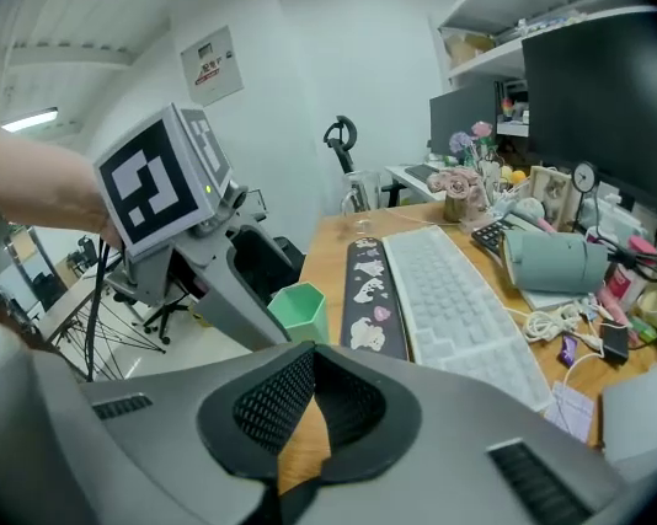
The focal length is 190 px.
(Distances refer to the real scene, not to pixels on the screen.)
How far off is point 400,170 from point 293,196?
0.811 metres

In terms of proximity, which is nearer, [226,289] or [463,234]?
[226,289]

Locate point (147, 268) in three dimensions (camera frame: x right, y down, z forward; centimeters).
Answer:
(-12.9, 0.7, 9.9)

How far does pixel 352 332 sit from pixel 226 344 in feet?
4.078

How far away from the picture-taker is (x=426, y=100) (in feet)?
3.315

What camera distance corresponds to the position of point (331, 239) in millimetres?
520

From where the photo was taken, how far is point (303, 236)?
5.246 feet

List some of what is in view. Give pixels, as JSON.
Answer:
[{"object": "notice", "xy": [212, 64]}]

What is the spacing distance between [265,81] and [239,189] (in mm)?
1422

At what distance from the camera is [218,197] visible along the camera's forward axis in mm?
103

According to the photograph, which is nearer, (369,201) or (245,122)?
(369,201)

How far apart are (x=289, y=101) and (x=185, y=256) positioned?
56.05 inches

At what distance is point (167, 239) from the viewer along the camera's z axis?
0.296 feet

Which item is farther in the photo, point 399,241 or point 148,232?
point 399,241

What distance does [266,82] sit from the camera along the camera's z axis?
89.9cm

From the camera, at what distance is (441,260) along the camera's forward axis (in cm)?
31.5

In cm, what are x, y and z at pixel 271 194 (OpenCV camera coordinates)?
(-45.3, -53.9, 137.7)

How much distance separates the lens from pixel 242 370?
69 mm
